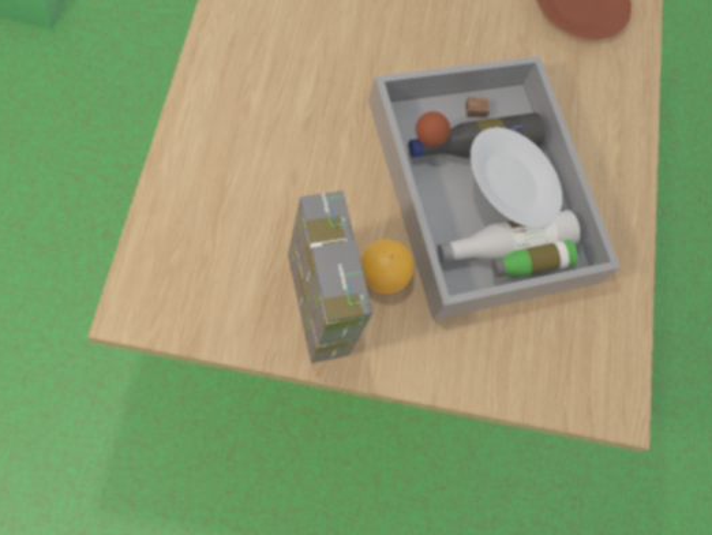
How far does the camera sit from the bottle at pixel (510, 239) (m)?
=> 1.34 metres
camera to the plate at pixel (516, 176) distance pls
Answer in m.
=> 1.39 metres
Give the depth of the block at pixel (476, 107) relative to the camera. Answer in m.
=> 1.46 metres
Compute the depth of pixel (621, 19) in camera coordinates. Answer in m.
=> 1.59 metres
